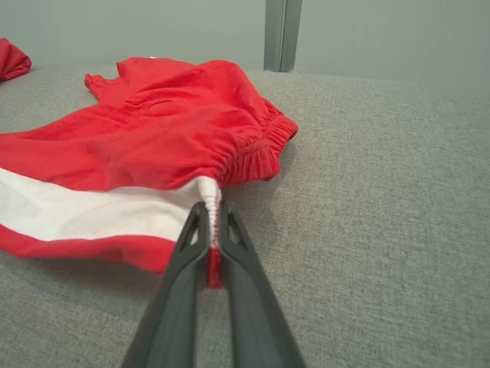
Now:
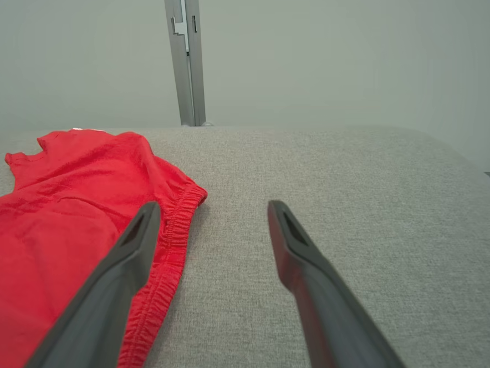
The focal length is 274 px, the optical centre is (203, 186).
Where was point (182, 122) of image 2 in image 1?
[265, 68]
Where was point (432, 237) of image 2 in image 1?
out of view
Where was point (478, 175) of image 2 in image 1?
out of view
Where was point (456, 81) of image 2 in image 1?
out of view
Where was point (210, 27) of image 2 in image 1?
out of view
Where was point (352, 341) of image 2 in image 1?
on the gripper
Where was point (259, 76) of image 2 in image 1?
[377, 15]
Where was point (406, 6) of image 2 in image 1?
out of view
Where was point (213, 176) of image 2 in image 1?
[314, 146]
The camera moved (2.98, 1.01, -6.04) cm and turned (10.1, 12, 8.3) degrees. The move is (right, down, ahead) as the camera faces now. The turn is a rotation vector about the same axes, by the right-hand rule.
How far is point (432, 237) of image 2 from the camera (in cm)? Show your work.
Same point in image 1: out of view, so can't triangulate
Depth by eye ~ 22.9 cm
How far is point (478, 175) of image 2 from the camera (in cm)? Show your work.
Same point in image 1: out of view, so can't triangulate
Depth by eye ~ 30.6 cm
